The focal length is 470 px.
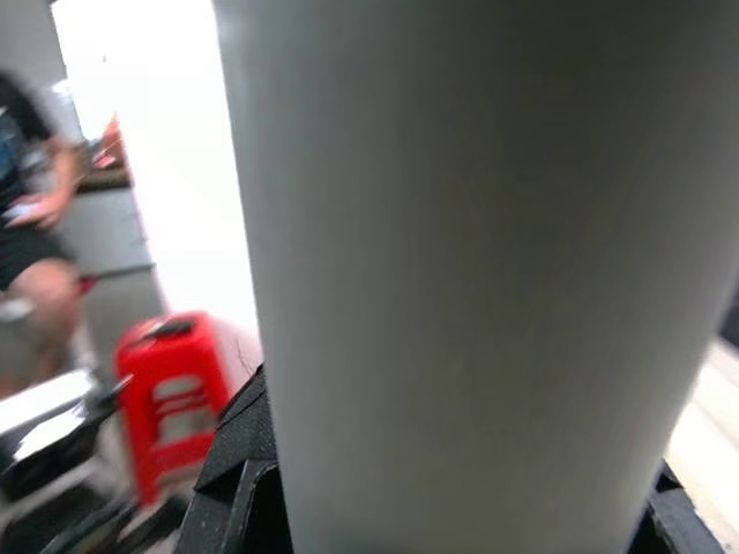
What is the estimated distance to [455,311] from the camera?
46mm

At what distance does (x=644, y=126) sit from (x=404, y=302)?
2.7 centimetres

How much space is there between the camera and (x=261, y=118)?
0.048 meters

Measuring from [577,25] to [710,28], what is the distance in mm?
12

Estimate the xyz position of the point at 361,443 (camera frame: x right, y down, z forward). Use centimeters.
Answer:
(-0.1, 2.1, 5.5)

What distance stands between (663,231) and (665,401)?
2.2 centimetres

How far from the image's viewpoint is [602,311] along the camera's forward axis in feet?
0.150

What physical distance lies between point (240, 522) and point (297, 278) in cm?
3.4

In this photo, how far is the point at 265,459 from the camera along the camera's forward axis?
0.216ft

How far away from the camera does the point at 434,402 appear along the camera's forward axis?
51mm

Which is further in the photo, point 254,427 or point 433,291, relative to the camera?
point 254,427

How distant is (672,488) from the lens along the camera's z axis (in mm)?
66

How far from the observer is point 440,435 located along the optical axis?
2.08 inches

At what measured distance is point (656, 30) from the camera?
38mm

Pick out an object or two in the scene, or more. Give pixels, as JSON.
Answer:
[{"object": "seated person", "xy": [35, 221]}, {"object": "red stool", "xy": [179, 394]}]

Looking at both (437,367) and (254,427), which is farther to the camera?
(254,427)

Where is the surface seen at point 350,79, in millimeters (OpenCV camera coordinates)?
(-2, -18, 43)
